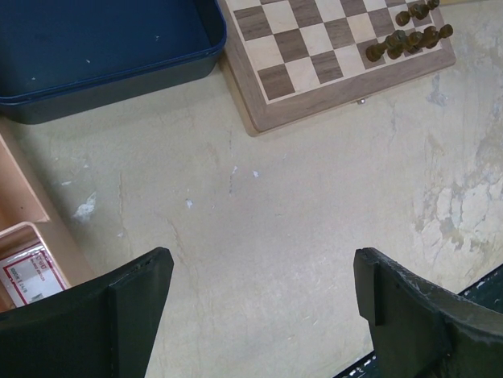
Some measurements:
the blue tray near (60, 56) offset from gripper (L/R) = left: 18.1 cm
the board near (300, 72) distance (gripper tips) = 24.9 cm
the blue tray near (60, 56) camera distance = 28.7 cm
